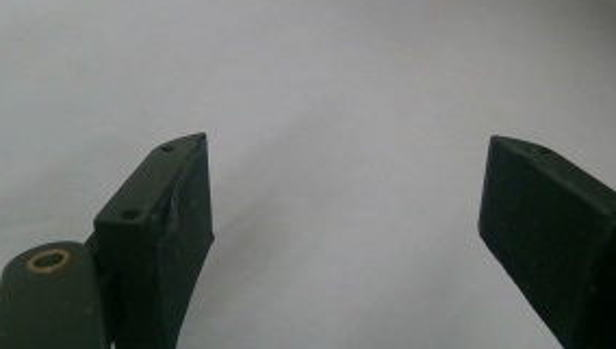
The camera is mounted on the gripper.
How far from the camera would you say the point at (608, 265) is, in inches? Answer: Close to 2.8 inches.
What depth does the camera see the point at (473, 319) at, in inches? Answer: 6.0 inches or so.
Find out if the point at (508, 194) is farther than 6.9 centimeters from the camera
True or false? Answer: True
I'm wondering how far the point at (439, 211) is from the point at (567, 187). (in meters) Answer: The distance is about 0.088 meters.
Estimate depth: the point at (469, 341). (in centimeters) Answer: Around 15.0 centimeters.
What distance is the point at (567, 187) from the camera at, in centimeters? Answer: The point at (567, 187) sits about 7.8 centimeters away.
